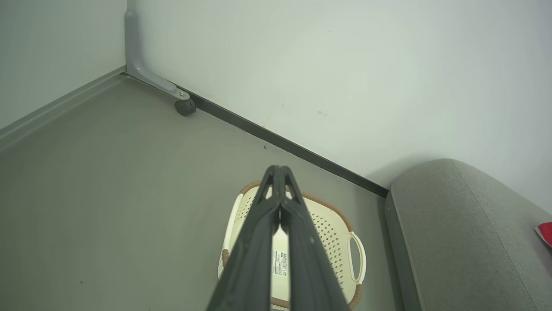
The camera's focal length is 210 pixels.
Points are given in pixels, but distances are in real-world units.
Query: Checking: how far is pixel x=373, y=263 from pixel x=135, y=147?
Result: 31 in
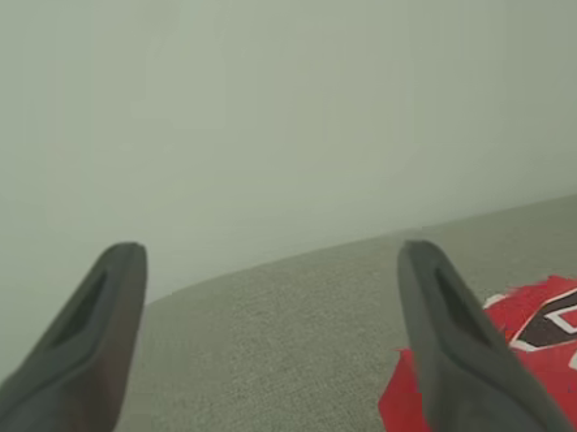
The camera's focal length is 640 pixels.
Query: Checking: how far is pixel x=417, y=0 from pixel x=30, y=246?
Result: 14 in
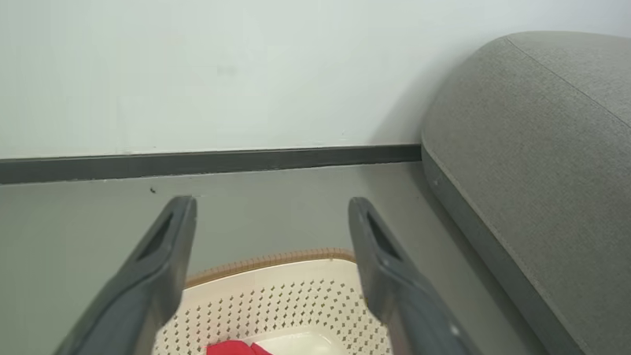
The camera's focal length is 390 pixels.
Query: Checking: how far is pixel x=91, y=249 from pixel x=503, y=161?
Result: 24 in
